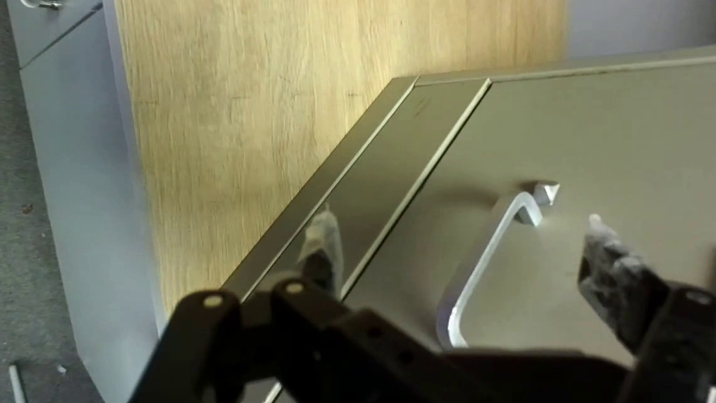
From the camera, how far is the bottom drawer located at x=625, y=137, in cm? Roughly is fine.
About 28 cm

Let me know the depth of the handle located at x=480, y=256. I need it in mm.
About 239 mm

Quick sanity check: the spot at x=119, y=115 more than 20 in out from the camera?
No

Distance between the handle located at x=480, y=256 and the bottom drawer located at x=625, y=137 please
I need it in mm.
About 126 mm

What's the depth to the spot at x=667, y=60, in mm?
About 308 mm

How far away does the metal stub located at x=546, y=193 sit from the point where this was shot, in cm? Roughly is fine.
About 27 cm

